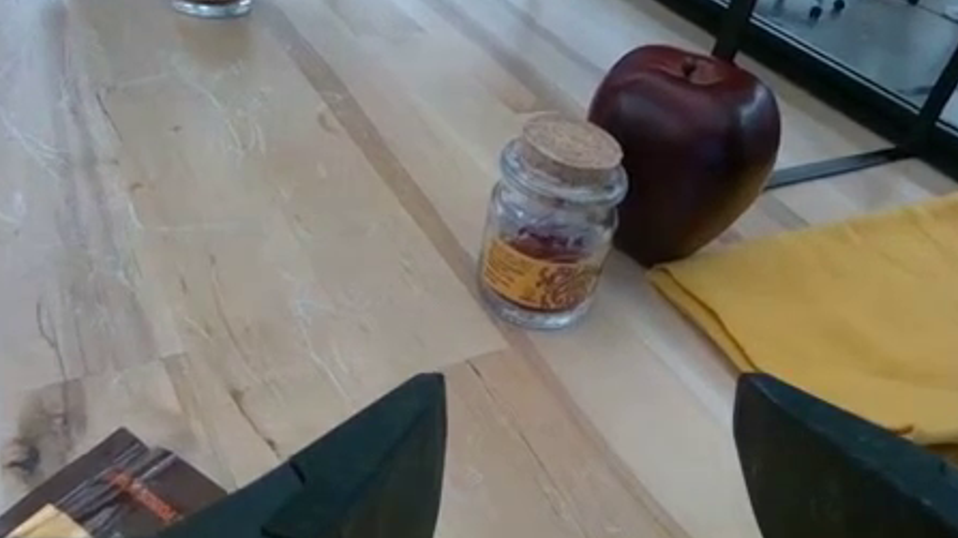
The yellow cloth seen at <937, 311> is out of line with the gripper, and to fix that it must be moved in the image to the left.
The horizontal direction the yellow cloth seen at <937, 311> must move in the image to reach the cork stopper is left.
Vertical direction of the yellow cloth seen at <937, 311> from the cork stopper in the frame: down
